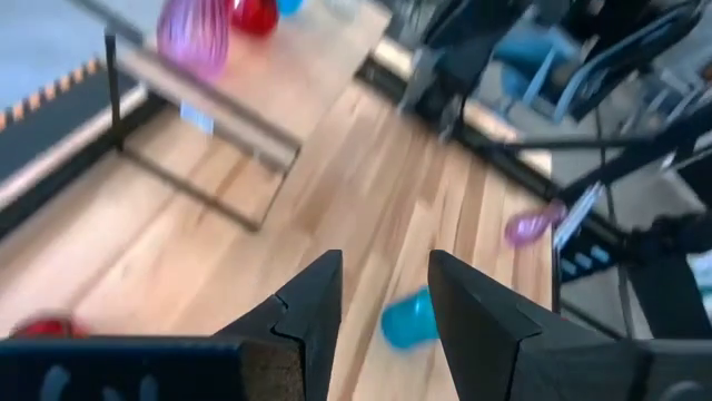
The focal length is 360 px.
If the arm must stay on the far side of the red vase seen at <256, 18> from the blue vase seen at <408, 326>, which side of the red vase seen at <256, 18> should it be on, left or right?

Left.

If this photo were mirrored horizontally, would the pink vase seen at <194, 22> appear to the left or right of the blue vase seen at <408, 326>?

Right.

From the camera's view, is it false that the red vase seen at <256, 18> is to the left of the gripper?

No.

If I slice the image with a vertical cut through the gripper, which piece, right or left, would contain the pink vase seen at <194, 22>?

Left.

